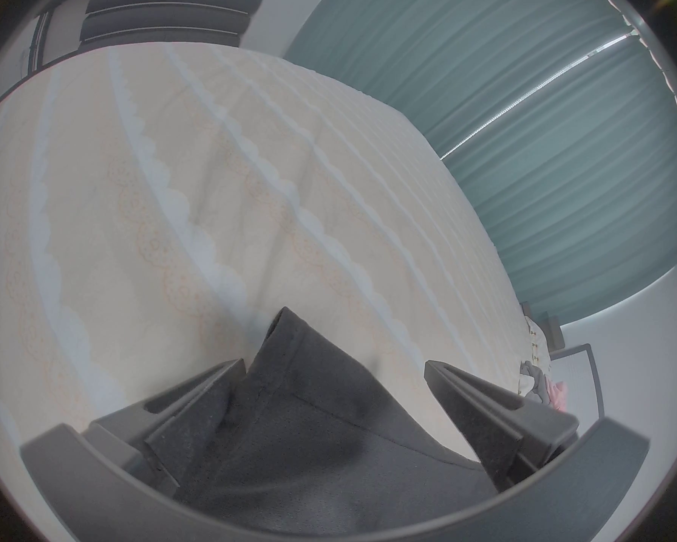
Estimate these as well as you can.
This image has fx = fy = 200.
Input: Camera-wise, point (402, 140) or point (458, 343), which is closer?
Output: Point (458, 343)
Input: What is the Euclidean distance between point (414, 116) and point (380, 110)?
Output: 78.5 centimetres
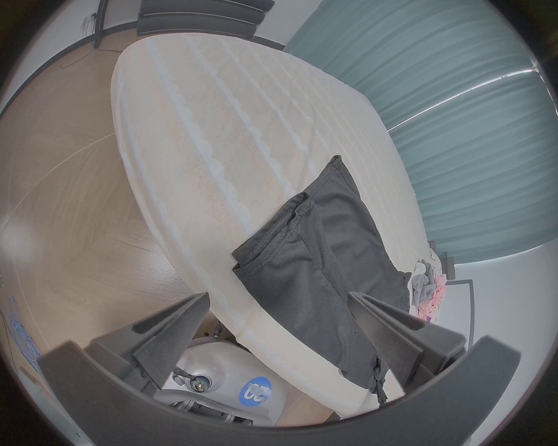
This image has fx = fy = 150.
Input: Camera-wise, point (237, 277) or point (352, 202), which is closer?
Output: Point (237, 277)
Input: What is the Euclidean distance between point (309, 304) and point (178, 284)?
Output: 47.3 centimetres
